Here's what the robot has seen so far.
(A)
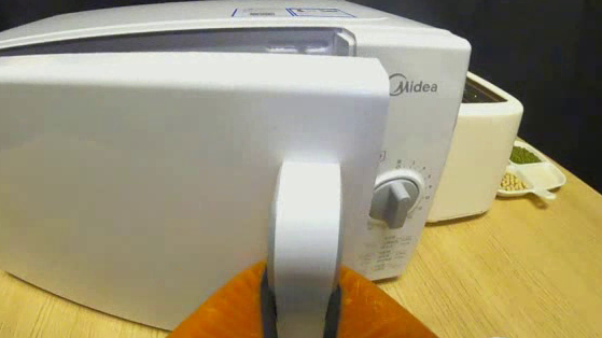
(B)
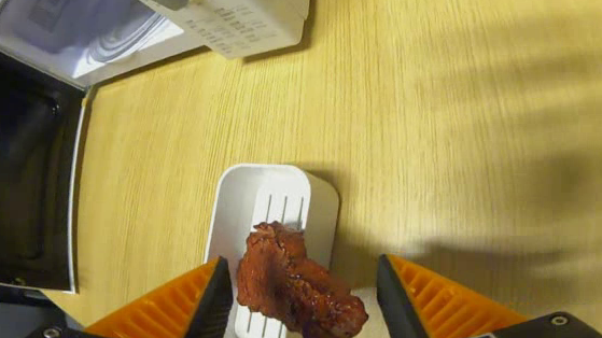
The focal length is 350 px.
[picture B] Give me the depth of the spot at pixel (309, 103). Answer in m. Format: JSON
{"result_m": 0.26}

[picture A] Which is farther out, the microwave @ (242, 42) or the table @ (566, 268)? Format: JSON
{"result": "table"}

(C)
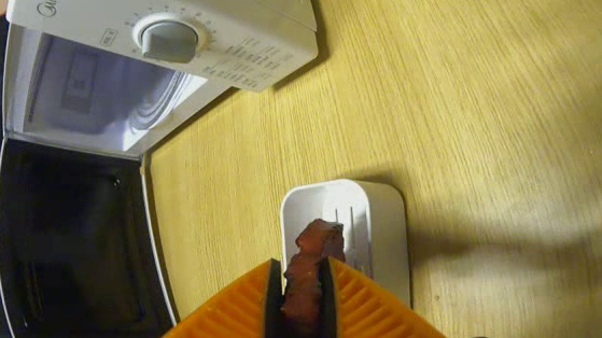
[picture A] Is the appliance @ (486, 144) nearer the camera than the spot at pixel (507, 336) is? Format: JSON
{"result": false}

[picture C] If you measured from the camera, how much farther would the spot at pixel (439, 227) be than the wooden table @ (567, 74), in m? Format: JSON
{"result_m": 0.06}

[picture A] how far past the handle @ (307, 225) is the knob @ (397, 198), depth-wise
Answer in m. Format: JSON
{"result_m": 0.10}

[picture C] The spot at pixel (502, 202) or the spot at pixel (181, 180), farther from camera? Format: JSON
{"result": "spot at pixel (181, 180)"}

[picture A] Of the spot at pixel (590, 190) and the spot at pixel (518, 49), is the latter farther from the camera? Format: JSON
{"result": true}

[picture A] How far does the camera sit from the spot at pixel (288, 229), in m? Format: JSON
{"result_m": 0.11}

